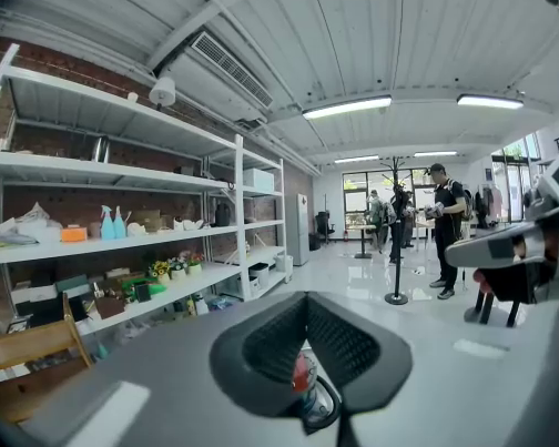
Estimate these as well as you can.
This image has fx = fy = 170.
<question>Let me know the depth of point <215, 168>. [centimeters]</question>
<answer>213.3 cm</answer>
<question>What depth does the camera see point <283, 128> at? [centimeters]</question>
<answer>310.5 cm</answer>
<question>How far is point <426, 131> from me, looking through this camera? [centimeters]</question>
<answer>258.2 cm</answer>
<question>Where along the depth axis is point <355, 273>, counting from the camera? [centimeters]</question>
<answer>264.0 cm</answer>
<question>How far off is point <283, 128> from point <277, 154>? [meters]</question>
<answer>0.625 m</answer>
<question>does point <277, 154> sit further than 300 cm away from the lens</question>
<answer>yes</answer>
